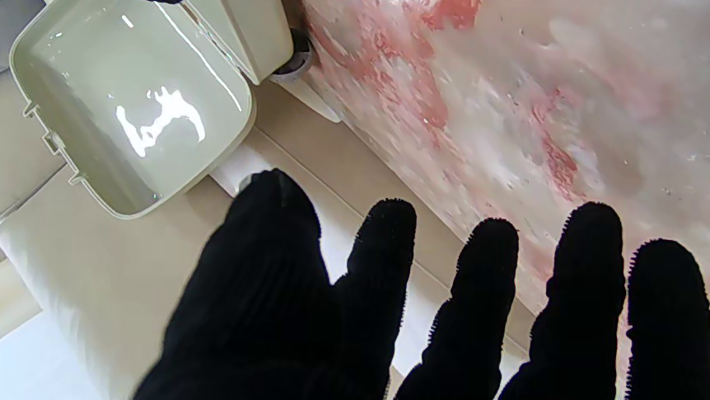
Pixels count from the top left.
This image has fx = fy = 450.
Distance of the spot at (432, 125) from camera < 80 centimetres? Answer: yes
Give the depth of the spot at (600, 195) relative to the camera. (in cm) Answer in a sentence. Answer: That's 21.5 centimetres.
Which is closer to where the photo was taken from, the spot at (627, 190) or the spot at (109, 398)? Answer in a sentence. Answer: I'd say the spot at (627, 190).
Tell me the distance from the viewpoint to the spot at (546, 83). (in cm) Answer in a sentence. Answer: It's about 19.5 centimetres away.
Can you tell how far the spot at (418, 292) is from the camera in cm? Answer in a sentence. Answer: That's 45.4 centimetres.
